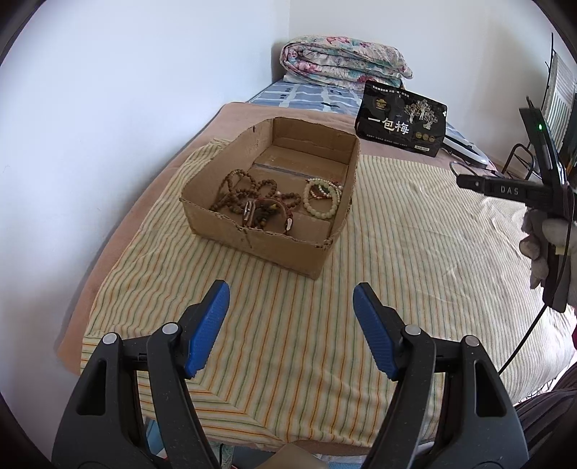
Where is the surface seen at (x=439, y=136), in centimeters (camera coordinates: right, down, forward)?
(38.1, -23.4, 43.8)

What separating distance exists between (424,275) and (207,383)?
264mm

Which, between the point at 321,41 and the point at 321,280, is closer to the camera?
the point at 321,280

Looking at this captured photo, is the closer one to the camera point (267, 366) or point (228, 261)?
point (267, 366)

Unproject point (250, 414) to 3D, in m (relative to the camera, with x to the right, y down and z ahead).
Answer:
(-0.032, 0.153, 0.132)

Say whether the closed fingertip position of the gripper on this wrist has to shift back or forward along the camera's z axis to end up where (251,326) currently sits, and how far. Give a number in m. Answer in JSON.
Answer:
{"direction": "forward", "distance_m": 0.059}

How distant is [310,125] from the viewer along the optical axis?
14.34 inches

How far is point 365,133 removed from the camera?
487 millimetres

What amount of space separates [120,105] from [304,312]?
381 mm

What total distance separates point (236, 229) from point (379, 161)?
1.140ft

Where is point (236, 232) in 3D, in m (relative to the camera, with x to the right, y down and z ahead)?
(-0.050, 0.004, 0.206)

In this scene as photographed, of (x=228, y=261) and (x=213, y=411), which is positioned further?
(x=228, y=261)

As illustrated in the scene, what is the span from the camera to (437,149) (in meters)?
0.462

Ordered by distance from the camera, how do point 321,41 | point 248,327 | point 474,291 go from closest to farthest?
point 248,327 < point 474,291 < point 321,41

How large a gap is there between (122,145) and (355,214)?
37.3 cm

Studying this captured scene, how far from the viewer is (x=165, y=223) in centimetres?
27.1

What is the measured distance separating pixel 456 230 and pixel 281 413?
1.156 feet

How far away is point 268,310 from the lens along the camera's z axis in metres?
0.204

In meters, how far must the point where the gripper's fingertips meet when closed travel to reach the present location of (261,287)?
0.099

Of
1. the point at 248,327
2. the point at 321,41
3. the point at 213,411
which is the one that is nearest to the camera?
the point at 213,411

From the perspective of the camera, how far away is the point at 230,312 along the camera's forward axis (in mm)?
198

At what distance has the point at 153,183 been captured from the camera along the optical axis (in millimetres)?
326

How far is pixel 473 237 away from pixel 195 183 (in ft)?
1.411

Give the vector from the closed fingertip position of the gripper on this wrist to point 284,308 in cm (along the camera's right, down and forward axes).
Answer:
(-0.5, 4.3, 7.6)

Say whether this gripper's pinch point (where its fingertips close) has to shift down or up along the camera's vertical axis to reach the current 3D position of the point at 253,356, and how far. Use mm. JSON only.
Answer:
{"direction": "down", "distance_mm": 78}

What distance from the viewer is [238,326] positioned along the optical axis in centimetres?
18.9

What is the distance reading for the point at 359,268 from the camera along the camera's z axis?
9.57 inches
